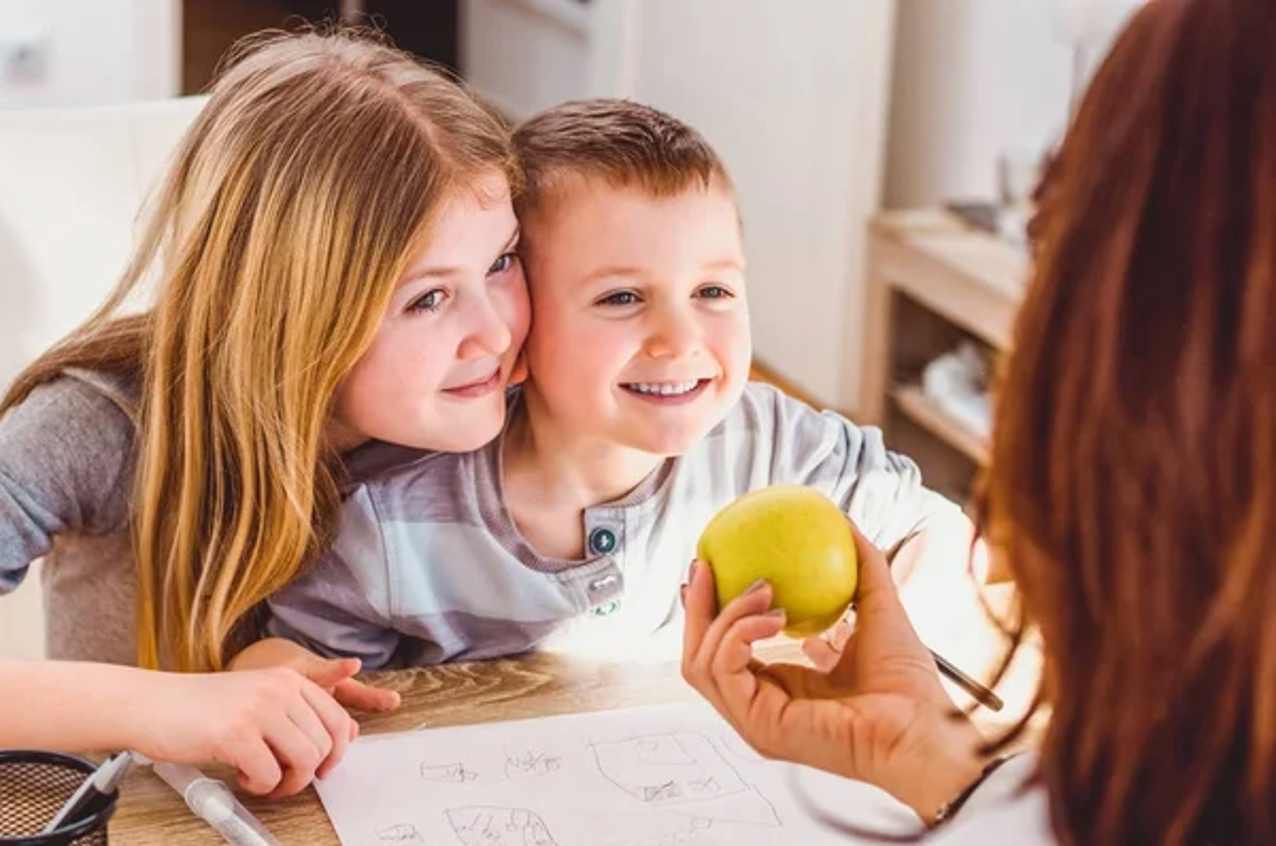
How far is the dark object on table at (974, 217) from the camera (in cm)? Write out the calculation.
Edges: (943, 206), (998, 217)
Real size ≈ 10.4 cm
Apparent size = √((998 - 943)² + (217 - 206)²) = 56 px
Focal length ≈ 1800 px
Distance from the camera = focal length × real size / apparent size = 1800 × 10.4 / 56 = 334.3 cm
